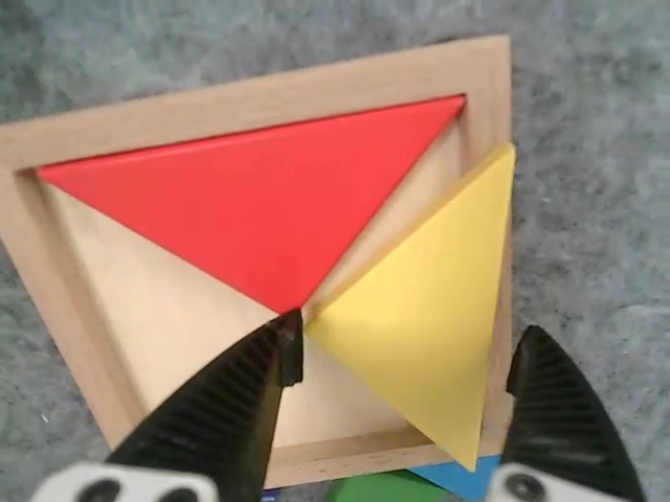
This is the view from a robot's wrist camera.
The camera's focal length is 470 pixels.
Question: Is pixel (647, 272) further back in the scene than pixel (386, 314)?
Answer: yes

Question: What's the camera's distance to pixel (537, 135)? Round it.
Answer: 13 centimeters

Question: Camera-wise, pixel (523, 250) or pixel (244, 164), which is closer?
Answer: pixel (244, 164)

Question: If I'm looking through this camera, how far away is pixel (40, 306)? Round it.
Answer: 13 centimeters

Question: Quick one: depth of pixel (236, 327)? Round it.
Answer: 15 centimeters

